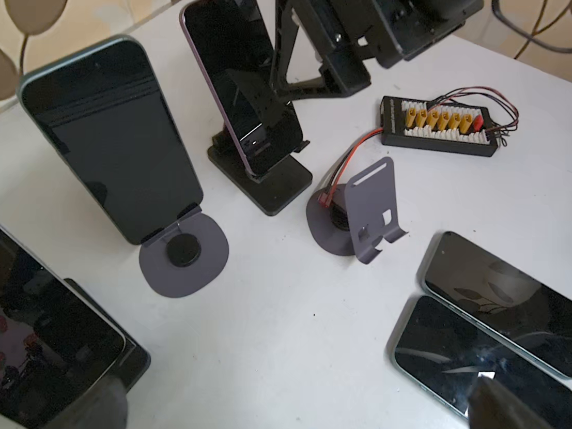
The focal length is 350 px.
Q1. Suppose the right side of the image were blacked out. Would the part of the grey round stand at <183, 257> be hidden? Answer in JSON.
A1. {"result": "no"}

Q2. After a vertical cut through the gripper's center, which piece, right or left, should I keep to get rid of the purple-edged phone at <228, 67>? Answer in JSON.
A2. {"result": "right"}

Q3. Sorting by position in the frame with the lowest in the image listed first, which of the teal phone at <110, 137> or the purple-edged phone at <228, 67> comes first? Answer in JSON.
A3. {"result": "the teal phone"}

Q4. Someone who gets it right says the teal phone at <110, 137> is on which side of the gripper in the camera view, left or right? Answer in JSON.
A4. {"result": "left"}

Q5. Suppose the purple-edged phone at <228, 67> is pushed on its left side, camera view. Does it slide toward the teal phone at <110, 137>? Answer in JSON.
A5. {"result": "no"}

